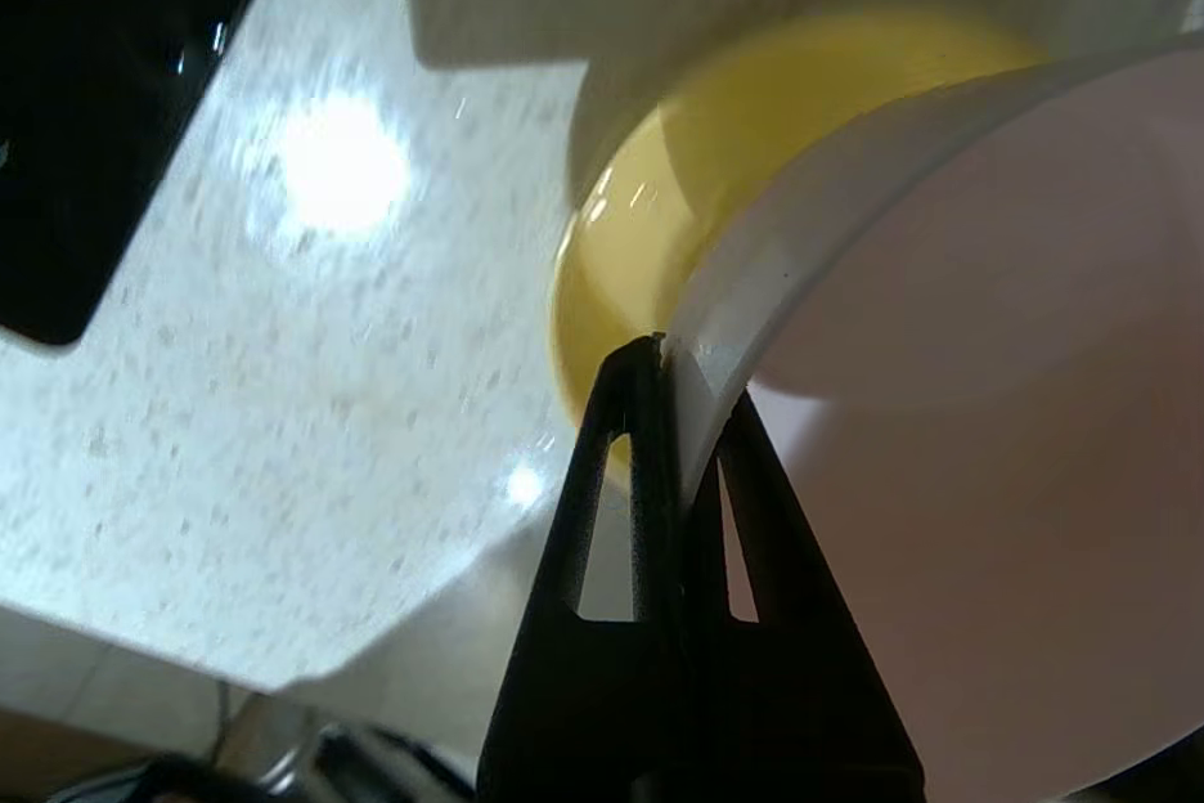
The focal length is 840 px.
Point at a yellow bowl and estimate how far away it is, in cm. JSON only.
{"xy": [840, 63], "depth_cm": 20.0}
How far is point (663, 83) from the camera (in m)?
0.199
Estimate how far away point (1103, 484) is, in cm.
15.9
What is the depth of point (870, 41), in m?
0.199
